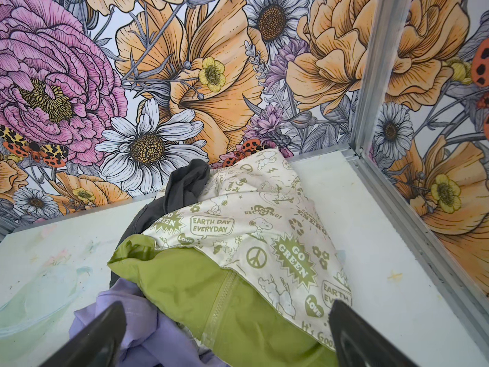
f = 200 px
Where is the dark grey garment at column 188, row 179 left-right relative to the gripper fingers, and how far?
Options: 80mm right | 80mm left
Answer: 80mm left
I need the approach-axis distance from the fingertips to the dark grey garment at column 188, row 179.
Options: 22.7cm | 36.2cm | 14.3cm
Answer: 36.2cm
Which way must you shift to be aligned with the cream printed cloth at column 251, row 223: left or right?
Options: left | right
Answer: right
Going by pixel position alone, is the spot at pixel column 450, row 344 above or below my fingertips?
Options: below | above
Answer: below
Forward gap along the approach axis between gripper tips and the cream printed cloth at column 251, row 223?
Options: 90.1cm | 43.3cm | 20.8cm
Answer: 20.8cm
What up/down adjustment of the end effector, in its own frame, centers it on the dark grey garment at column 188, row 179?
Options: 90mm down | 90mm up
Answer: 90mm down
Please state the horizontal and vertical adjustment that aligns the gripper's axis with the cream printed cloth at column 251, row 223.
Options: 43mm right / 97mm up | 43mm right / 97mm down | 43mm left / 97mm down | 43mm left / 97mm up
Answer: 43mm right / 97mm down
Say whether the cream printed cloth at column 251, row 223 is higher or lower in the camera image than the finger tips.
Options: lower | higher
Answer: higher
